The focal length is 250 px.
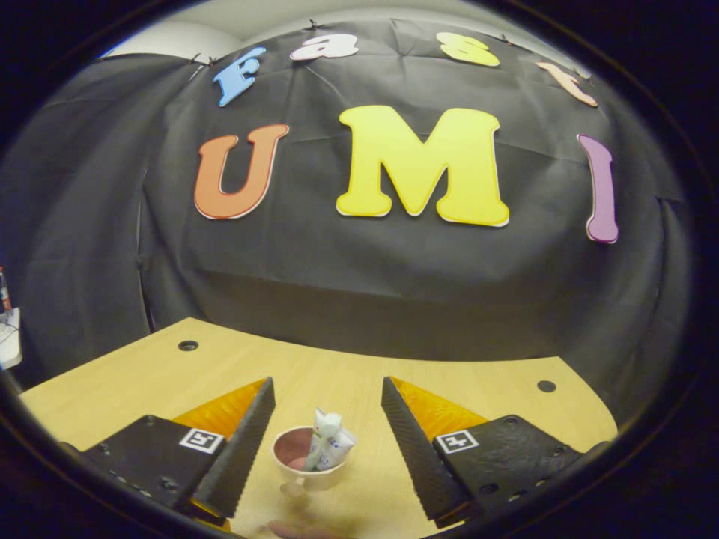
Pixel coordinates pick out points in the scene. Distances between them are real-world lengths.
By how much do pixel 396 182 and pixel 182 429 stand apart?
1.764ft

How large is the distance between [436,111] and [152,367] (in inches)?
37.09

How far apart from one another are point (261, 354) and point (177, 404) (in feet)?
0.872

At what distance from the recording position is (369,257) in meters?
0.514

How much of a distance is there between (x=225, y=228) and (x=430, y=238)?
522 millimetres

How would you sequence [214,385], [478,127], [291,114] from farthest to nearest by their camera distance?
[291,114]
[478,127]
[214,385]

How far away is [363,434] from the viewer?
29.0 centimetres

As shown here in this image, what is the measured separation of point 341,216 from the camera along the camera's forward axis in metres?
0.522

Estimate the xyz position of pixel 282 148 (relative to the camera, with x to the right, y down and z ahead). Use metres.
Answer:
(-0.194, -0.369, 0.540)

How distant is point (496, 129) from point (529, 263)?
0.353m

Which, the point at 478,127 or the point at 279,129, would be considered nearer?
the point at 478,127

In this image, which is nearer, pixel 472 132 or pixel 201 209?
pixel 472 132

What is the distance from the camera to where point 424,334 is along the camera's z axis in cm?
51.7

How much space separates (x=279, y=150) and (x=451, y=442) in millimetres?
691

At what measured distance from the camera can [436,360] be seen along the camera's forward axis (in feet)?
1.727

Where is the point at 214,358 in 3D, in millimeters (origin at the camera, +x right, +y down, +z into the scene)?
(-336, 240, 452)

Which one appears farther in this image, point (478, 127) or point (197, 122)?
point (197, 122)

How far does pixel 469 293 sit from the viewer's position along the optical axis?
472 millimetres

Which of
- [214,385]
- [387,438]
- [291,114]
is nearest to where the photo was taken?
[387,438]

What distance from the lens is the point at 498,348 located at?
1.599 feet

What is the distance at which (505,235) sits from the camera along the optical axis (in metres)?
0.435

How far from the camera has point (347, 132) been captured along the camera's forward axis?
0.495m

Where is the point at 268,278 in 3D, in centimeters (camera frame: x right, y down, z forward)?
(-22.6, 2.6, 56.4)
